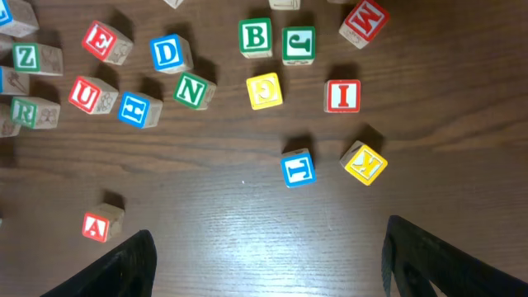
- To shrink the gap between the cube at x=364, y=163 and the yellow block at x=262, y=85, which way in the picture should the cube at x=364, y=163 be slid, left or right?
= left
- To correct an aim that landed on the yellow block at x=262, y=85 when the cube at x=364, y=163 was the target, which way in the image should it move, right or left?
= right
- If you slide a sheet of paper down over the printed photo from its top edge, which of the yellow block at x=262, y=85 or the blue block at x=295, y=164 gets hidden first?
= the yellow block
